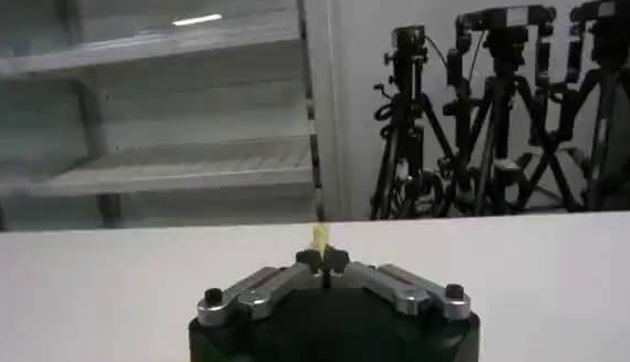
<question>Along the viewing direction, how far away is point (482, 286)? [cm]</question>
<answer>about 34.7 cm</answer>
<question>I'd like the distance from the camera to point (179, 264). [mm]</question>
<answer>about 441 mm</answer>
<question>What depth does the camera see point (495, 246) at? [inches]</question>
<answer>about 16.1 in</answer>
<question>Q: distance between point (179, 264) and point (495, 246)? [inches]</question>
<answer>about 14.5 in</answer>
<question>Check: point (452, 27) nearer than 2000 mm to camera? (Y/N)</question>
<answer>Y</answer>
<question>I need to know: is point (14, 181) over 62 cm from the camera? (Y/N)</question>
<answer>Y</answer>
